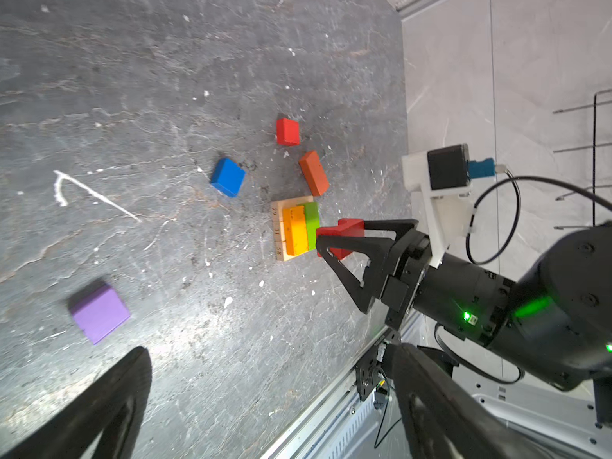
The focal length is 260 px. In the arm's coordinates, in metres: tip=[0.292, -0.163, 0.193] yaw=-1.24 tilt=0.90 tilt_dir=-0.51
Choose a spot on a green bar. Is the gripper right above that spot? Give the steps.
Green bar: pixel (311, 207)
Where the gripper would land: (125, 289)
Error right in the picture ≈ 0.222 m
Error up in the picture ≈ 0.078 m
Picture right, in the arm's axes = (cos(yaw), sin(yaw)) = (cos(-1.24), sin(-1.24)) = (0.325, -0.946)
Picture up, in the arm's axes = (-sin(yaw), cos(yaw)) = (0.946, 0.325)
Move = error right × picture right + error up × picture up = 0.222 × (0.325, -0.946) + 0.078 × (0.946, 0.325) = (0.146, -0.185) m
New position = tip + move = (0.292, -0.163) + (0.146, -0.185) = (0.438, -0.348) m
Length of the move = √(0.146² + (-0.185)²) = 0.236 m
Lined up (within 0.02 m)? 0.236 ≥ 0.02, so no
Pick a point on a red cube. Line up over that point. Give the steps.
Red cube: pixel (288, 127)
Where the gripper would land: (125, 289)
Error right in the picture ≈ 0.185 m
Error up in the picture ≈ 0.176 m
Picture right, in the arm's axes = (cos(yaw), sin(yaw)) = (cos(-1.24), sin(-1.24)) = (0.325, -0.946)
Picture up, in the arm's axes = (-sin(yaw), cos(yaw)) = (0.946, 0.325)
Move = error right × picture right + error up × picture up = 0.185 × (0.325, -0.946) + 0.176 × (0.946, 0.325) = (0.227, -0.118) m
New position = tip + move = (0.292, -0.163) + (0.227, -0.118) = (0.519, -0.281) m
Length of the move = √(0.227² + (-0.118)²) = 0.256 m
Already lined up (within 0.02 m)? 0.256 ≥ 0.02, so no
